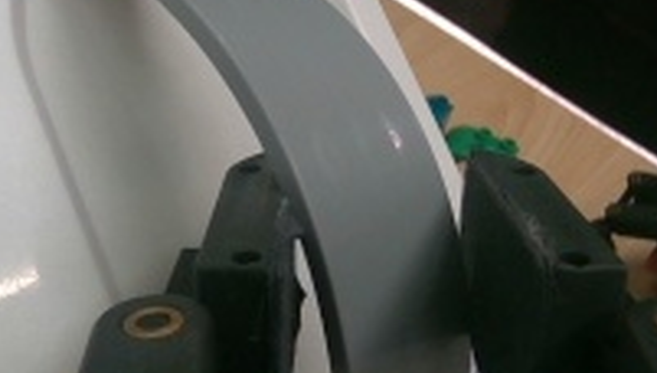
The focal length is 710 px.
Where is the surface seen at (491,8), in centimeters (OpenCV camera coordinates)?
(32.3, -35.3, 141.1)

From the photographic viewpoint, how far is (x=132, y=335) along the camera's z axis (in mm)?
68

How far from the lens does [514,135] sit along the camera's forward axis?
48.8cm

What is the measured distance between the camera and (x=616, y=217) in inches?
14.83

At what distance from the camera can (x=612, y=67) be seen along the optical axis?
4.251 ft

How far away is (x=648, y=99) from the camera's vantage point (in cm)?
127.5

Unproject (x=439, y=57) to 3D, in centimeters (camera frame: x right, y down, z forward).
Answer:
(8.4, -9.7, 53.8)

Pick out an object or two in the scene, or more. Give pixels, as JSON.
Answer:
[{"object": "curved grey handle", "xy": [364, 171]}]

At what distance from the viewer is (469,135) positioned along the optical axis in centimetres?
44.5

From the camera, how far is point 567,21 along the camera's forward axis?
4.336ft

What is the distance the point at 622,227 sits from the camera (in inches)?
14.83
